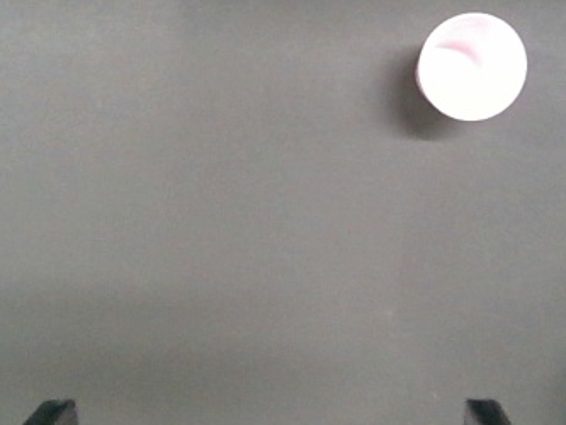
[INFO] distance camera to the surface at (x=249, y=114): 562 mm.
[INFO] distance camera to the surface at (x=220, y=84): 560 mm.
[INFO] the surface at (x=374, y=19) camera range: 548 mm.
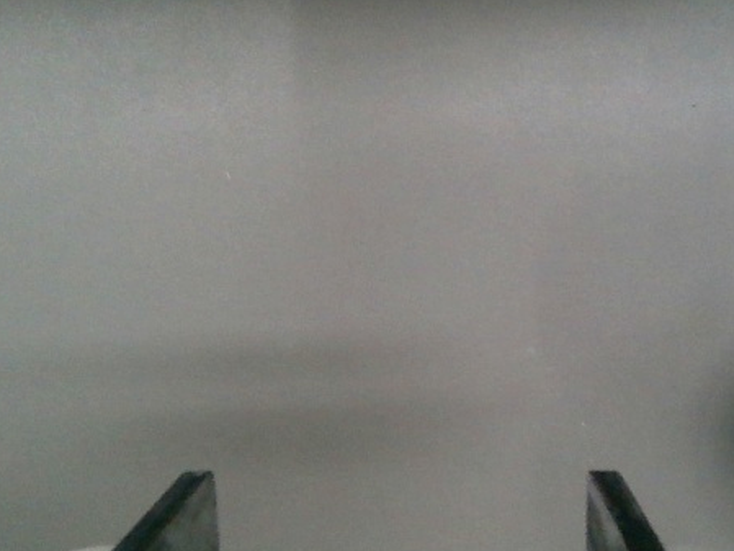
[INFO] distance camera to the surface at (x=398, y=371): 581 mm.
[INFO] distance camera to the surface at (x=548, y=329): 557 mm.
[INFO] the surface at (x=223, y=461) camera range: 618 mm.
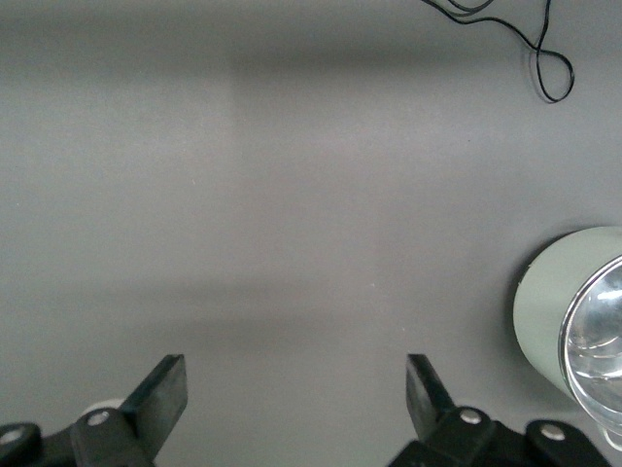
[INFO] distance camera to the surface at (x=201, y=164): 554 mm.
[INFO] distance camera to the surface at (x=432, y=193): 551 mm.
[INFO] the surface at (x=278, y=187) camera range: 556 mm.
